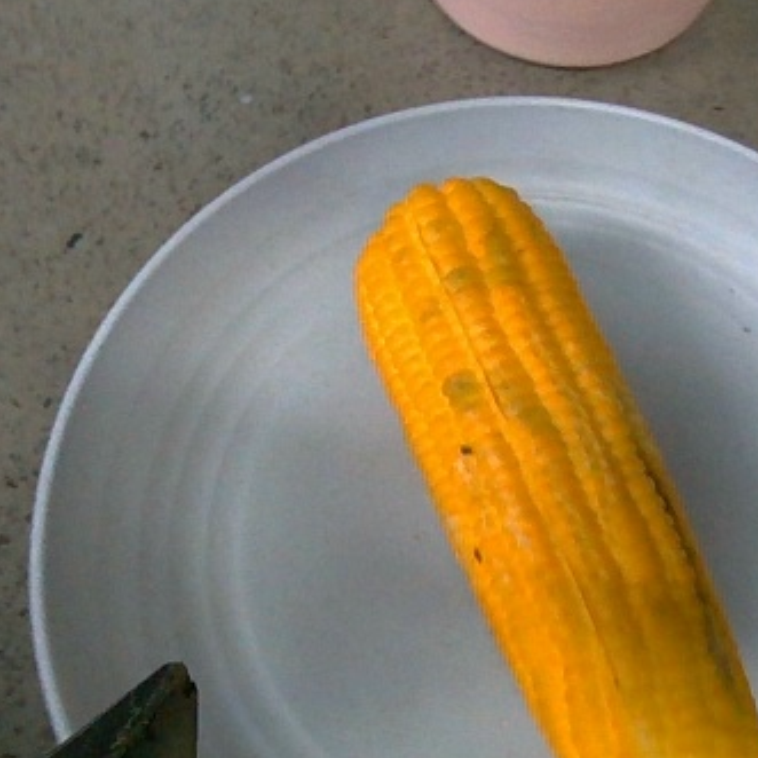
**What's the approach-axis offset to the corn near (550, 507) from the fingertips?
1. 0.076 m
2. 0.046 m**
1. 0.076 m

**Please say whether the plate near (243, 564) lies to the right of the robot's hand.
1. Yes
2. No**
2. No

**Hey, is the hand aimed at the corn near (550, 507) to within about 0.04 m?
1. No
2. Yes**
2. Yes

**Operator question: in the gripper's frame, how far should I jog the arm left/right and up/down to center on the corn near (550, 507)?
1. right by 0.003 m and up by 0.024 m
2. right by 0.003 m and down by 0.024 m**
2. right by 0.003 m and down by 0.024 m

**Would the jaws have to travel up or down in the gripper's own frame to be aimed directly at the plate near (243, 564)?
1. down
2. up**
1. down

